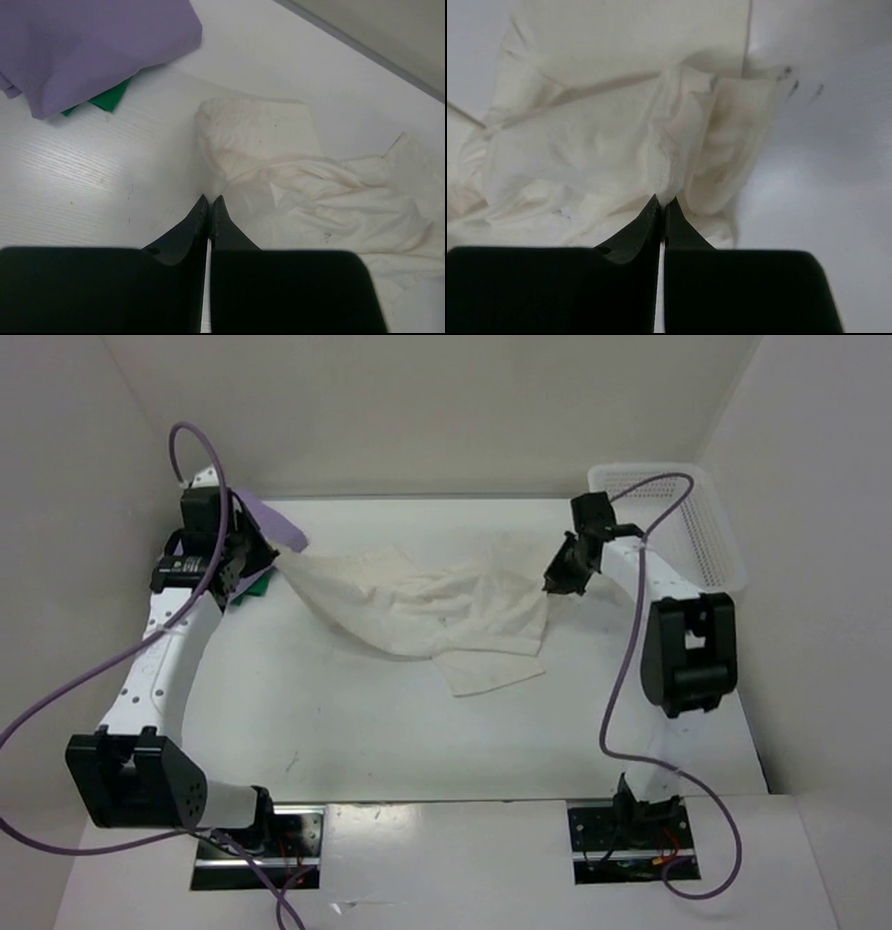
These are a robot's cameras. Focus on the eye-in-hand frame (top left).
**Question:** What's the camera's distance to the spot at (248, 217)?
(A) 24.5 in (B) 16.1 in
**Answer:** (B) 16.1 in

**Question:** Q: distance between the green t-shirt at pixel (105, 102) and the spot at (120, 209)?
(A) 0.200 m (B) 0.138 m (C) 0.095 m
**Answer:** (B) 0.138 m

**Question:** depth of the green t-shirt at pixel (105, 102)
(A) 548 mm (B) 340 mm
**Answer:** (B) 340 mm

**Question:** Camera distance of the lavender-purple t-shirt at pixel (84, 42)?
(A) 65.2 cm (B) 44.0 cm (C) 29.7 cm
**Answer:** (C) 29.7 cm

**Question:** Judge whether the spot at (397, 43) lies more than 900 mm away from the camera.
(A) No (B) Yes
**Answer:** (A) No

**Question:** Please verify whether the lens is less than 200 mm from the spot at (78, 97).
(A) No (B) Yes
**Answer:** (A) No

